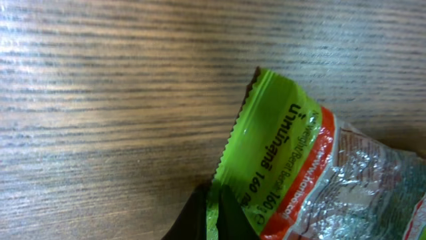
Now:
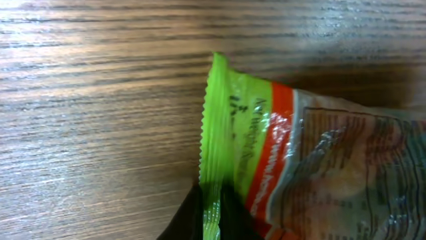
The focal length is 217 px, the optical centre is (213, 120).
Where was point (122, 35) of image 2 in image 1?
[196, 100]
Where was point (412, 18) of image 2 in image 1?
[412, 87]
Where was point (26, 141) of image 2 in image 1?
[104, 180]
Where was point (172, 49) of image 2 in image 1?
[231, 110]
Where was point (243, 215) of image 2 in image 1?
on the gripper
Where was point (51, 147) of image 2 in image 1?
[122, 185]
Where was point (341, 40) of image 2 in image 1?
[359, 103]
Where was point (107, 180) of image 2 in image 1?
[160, 212]
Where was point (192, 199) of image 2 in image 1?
on the gripper
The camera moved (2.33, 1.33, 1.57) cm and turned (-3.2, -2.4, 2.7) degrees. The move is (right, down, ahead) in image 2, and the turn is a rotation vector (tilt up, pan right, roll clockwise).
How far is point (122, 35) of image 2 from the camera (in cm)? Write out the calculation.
Same point in image 1: (196, 100)
Lens distortion: small
Corrected for the turn = (196, 100) rotated by (3.2, 2.4, -2.7) degrees = (204, 88)
Shift in x = 204 - 122 = 82 px
Pixels from centre = 204 - 213 = -9 px
Depth = (focal length * move right - pixels from centre * move ahead) / shift = (217 * 2.33 - (-9) * 1.57) / 82 = (505.61 - (-14.13)) / 82 = 519.74 / 82 = 6.3 cm
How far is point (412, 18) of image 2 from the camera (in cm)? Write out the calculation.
Same point in image 1: (412, 87)
Lens distortion: small
Corrected for the turn = (412, 87) rotated by (3.2, 2.4, -2.7) degrees = (430, 63)
Shift in y = 63 - 18 = 45 px
Pixels from centre = 63 - 120 = -57 px
Depth = (focal length * move down - pixels from centre * move ahead) / shift = (217 * 1.33 - (-57) * 1.57) / 45 = (288.61 - (-89.49)) / 45 = 378.1 / 45 = 8.4 cm
